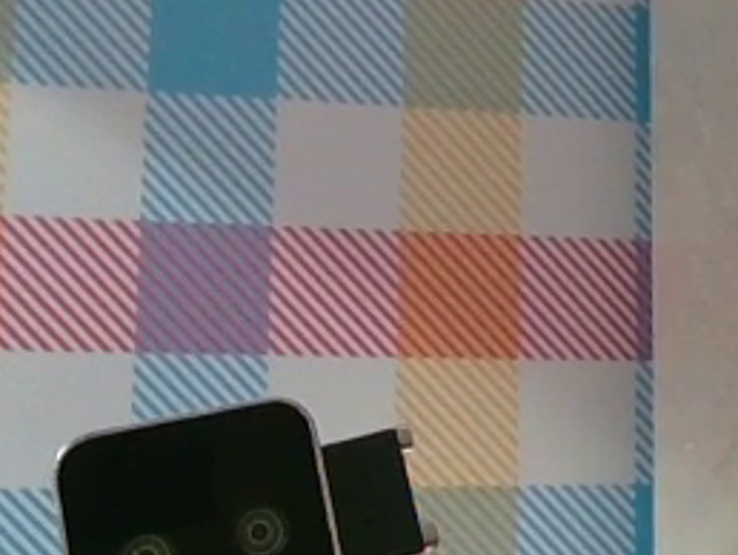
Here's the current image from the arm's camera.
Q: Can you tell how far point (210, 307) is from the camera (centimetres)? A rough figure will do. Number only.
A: 76
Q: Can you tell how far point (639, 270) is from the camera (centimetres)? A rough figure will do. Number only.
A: 80
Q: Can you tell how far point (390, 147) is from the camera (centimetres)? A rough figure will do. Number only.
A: 78
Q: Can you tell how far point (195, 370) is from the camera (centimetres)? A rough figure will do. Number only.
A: 76
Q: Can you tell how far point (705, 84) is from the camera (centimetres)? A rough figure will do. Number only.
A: 67
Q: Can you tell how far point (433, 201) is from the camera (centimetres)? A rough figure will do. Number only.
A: 79
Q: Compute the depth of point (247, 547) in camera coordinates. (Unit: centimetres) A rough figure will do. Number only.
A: 18
